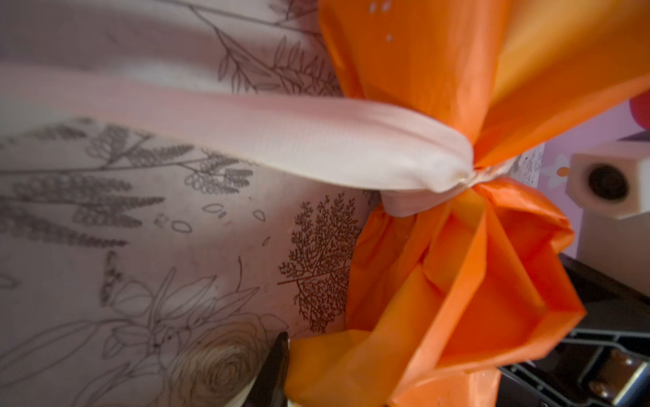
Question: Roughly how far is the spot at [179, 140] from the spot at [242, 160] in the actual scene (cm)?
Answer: 1.8 cm

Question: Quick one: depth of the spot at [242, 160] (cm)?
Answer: 7.6 cm

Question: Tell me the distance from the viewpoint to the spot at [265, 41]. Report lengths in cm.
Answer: 7.4 cm

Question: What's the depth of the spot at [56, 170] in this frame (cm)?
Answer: 5.0 cm

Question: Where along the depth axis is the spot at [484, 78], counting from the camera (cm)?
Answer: 5.5 cm

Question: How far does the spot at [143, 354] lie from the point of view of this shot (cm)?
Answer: 6.6 cm

